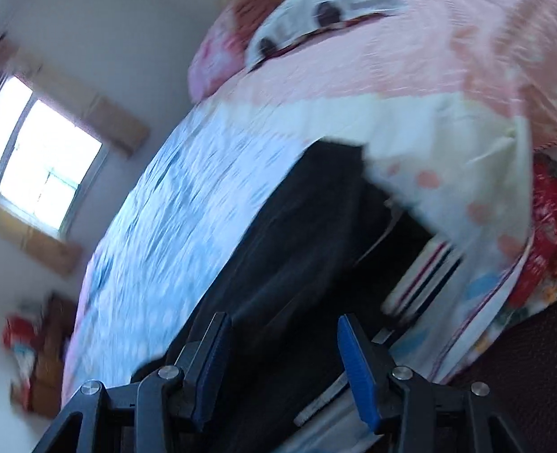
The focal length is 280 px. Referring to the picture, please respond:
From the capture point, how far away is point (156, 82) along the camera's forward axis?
76.38 inches

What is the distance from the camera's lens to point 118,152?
1918 mm

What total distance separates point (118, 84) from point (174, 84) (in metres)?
0.502

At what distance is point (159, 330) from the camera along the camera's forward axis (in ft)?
1.225

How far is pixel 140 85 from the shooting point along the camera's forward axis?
1892mm

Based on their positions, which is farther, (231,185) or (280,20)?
(280,20)

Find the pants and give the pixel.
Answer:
(307, 244)

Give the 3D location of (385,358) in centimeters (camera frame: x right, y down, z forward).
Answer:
(3.5, 4.2, 7.7)

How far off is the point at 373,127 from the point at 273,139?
0.199m

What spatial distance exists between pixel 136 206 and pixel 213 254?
85.9 cm

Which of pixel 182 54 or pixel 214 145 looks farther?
pixel 182 54

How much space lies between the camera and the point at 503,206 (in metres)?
0.103

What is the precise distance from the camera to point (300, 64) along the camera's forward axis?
533 mm

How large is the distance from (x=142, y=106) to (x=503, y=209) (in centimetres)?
248.2

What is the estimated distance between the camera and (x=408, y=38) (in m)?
0.243

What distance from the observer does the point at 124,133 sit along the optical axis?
1.908 m

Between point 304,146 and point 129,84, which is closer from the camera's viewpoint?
point 304,146

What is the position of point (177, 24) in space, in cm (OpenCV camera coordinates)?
(-86.1, -175.7, 178.1)
